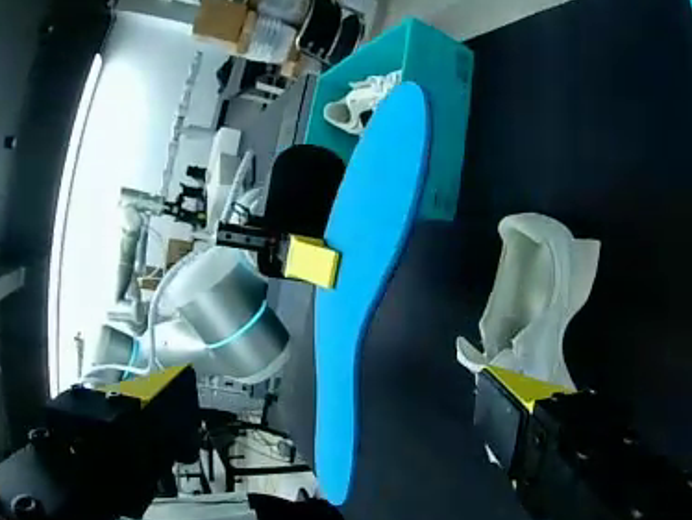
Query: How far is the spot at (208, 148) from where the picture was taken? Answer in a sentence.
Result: The depth of the spot at (208, 148) is 3939 mm.
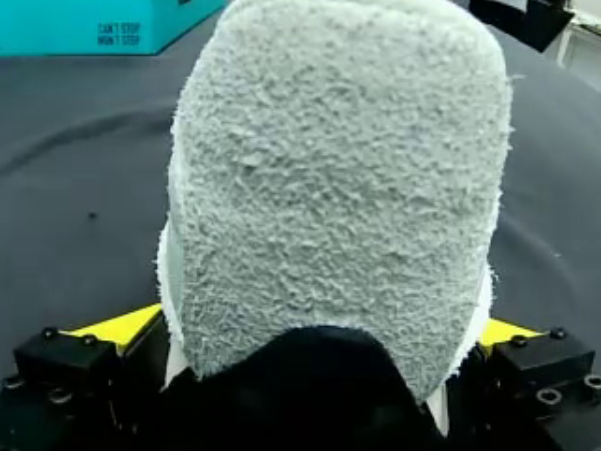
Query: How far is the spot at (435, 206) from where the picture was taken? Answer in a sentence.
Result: The depth of the spot at (435, 206) is 58 mm.
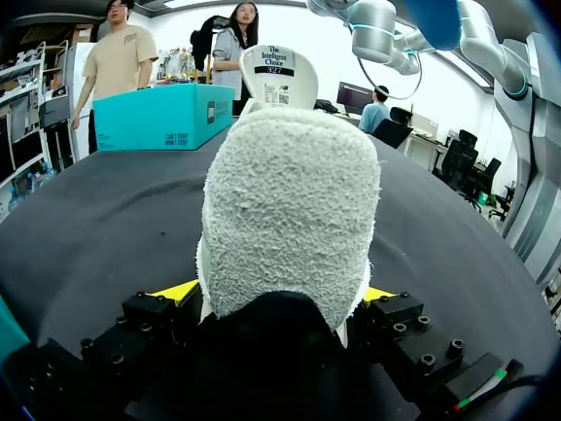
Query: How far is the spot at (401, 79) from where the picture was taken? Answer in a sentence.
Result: The depth of the spot at (401, 79) is 2463 mm.
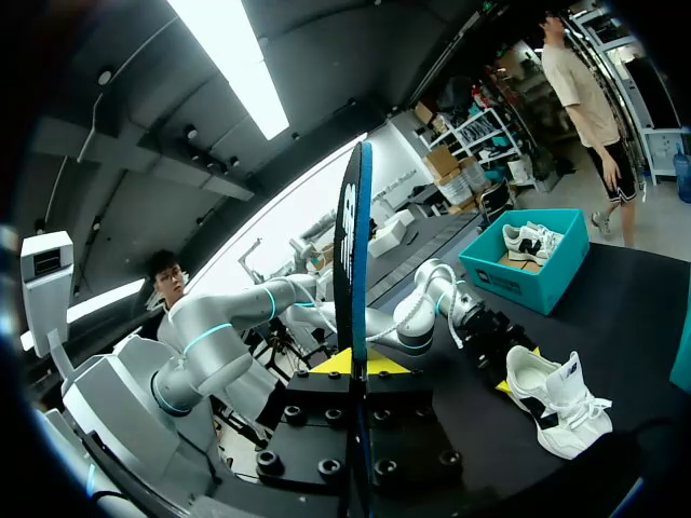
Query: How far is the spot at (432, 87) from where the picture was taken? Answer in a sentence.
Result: The depth of the spot at (432, 87) is 3471 mm.
